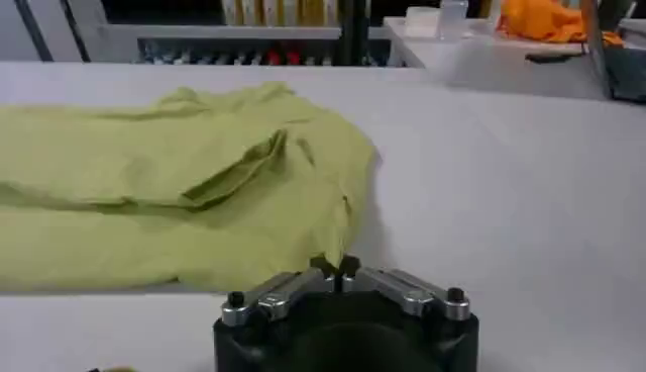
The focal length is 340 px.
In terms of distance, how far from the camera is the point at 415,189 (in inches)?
12.21

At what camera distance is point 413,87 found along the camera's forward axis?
21.24 inches

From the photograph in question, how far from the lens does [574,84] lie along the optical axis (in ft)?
1.87

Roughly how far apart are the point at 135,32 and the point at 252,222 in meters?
1.29

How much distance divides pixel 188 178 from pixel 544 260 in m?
0.29

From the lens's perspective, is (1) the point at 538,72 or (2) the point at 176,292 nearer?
(2) the point at 176,292

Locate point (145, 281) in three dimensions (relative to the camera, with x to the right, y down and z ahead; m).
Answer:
(-0.120, 0.059, 0.219)

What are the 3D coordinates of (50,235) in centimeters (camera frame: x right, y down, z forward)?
(-20.9, 3.2, 25.0)

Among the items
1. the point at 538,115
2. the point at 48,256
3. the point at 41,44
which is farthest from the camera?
the point at 41,44

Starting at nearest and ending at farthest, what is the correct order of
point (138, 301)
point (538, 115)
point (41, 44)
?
point (138, 301) < point (538, 115) < point (41, 44)

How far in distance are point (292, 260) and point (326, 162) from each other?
136mm

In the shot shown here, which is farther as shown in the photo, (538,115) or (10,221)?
(538,115)

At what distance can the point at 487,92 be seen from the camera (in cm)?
52.8

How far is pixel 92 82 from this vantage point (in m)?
0.53

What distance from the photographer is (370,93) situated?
510 mm

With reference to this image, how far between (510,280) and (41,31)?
2394mm

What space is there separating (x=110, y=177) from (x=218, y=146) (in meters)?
0.10

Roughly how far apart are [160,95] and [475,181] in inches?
17.39

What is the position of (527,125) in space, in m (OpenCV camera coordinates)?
(0.259, -0.086, 0.428)

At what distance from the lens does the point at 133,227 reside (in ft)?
0.85

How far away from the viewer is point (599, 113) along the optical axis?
0.47 meters

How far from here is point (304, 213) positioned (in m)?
0.27
